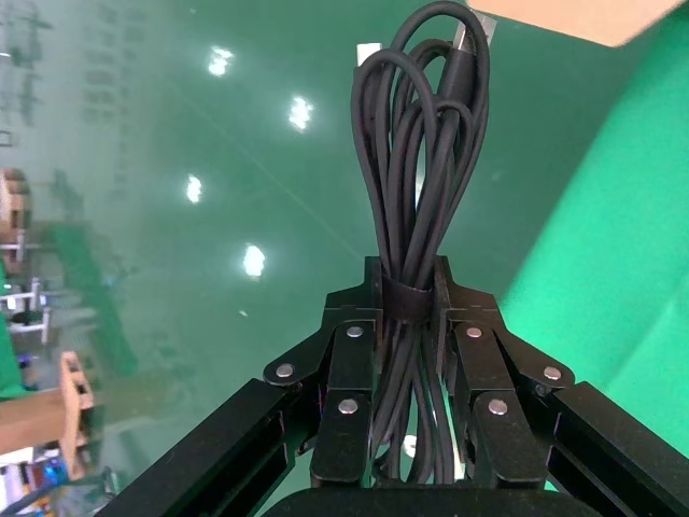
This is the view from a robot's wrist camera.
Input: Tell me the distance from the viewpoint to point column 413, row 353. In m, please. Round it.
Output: 0.15 m.
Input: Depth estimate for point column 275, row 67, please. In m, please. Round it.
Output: 0.67 m.
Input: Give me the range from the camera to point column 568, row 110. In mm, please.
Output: 380 mm.
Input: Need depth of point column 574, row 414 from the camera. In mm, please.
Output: 93 mm.
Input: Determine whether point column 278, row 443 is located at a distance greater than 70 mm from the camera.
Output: Yes.
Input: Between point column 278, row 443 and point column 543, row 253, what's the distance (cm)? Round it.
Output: 37 cm.
